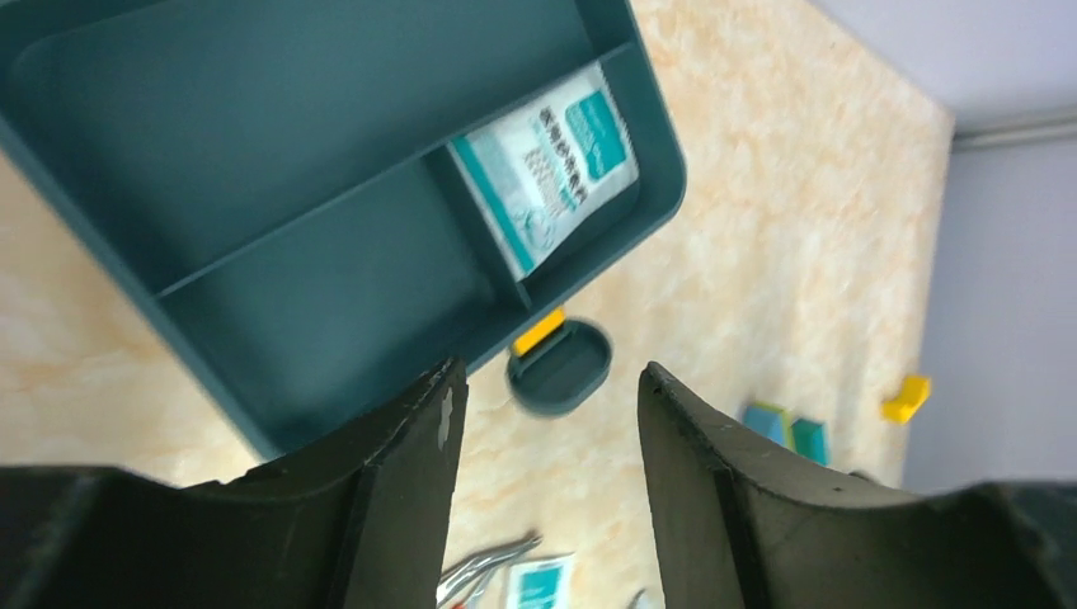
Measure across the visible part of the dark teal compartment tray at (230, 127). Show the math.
Actual size ≈ 20.6 cm
Opposite edges: (73, 228), (654, 228)
Size in pixels = 654 − 73 = 581 px
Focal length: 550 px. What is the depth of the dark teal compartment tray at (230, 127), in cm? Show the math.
Distance = focal length × actual size / size in pixels = 550 × 20.6 / 581 = 19.5 cm
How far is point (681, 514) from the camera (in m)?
0.097
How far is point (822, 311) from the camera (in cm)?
58.2
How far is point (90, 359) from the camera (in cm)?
24.3
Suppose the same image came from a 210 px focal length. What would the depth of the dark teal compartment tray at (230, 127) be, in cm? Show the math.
Distance = focal length × actual size / size in pixels = 210 × 20.6 / 581 = 7.4 cm
